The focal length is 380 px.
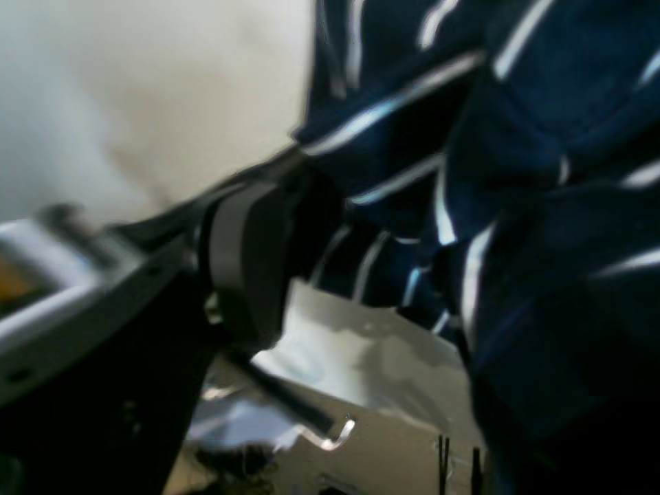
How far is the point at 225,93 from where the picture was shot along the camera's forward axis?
0.20m

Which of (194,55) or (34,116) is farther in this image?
(34,116)

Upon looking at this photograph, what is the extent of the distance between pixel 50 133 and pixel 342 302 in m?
0.23

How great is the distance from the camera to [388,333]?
0.698 feet

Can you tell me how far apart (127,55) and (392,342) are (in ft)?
0.71

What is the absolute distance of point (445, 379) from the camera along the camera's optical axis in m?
0.21

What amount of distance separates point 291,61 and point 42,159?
22.2 cm

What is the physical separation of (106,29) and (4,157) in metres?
0.17

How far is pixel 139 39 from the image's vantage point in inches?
8.19

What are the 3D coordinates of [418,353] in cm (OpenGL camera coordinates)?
(5.0, -6.0, -20.9)

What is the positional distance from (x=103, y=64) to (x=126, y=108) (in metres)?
0.03

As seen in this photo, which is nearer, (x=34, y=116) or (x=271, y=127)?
(x=271, y=127)

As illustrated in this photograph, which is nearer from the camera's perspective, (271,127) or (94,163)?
(271,127)

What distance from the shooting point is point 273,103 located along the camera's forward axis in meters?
0.19

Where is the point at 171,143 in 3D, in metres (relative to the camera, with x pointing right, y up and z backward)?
(-0.090, 0.060, -0.226)

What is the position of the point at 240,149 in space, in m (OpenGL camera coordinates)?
(-0.047, 0.052, -0.206)

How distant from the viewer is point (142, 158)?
0.794 ft

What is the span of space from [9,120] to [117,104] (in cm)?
11.5

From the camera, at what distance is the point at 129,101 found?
0.750 ft

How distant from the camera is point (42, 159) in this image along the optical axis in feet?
0.95

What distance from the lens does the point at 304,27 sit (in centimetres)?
16.5
